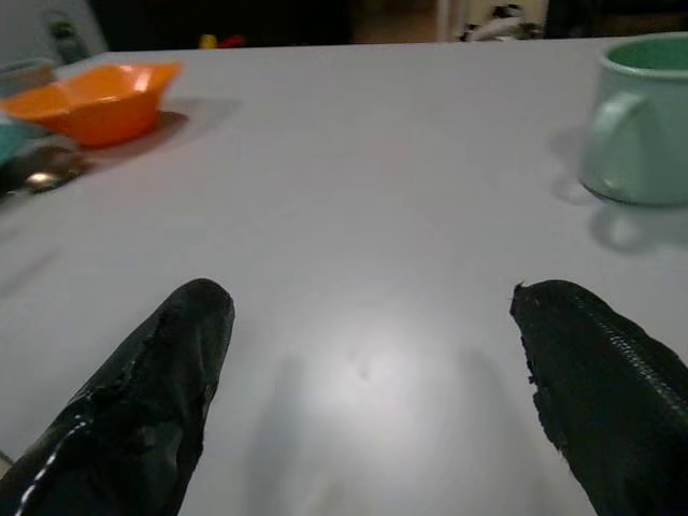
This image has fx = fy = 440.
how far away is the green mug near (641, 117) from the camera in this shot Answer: about 22.0 centimeters
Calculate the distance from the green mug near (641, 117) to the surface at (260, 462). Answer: about 24.0 centimeters
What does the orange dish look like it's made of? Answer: Shiny plastic, by the look of it.
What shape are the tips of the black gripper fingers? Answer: They are rounded at the ends.
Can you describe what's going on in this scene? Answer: Two dark gripper fingers reach over a mostly empty pale tabletop. A light green mug stands on the right, and an orange dish sits on the left near a shiny metallic object. The background beyond the table is dark and blurry.
